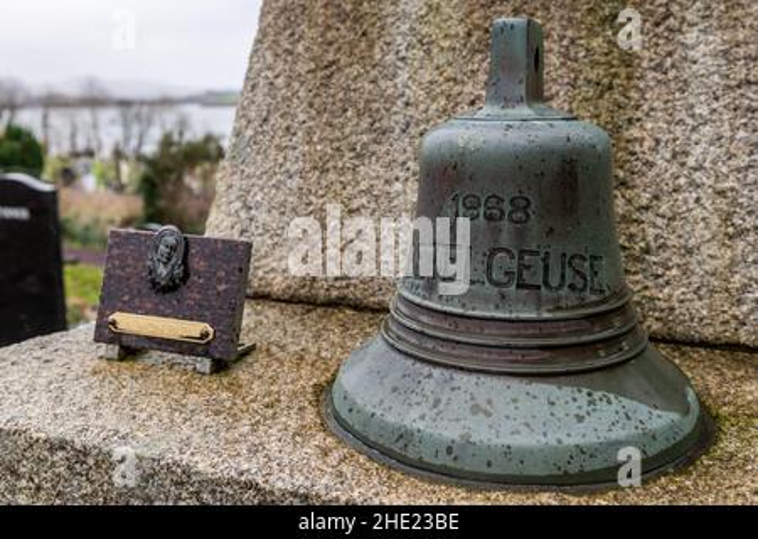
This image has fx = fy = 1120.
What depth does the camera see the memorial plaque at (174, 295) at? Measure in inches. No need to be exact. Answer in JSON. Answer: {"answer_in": 41}
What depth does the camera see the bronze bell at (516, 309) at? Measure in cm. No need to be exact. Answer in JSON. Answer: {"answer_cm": 90}
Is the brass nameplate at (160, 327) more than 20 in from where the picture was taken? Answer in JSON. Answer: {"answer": true}
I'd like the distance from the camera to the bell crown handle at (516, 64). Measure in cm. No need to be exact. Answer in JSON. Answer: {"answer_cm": 91}
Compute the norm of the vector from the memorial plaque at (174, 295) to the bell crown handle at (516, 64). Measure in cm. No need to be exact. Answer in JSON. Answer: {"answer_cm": 39}
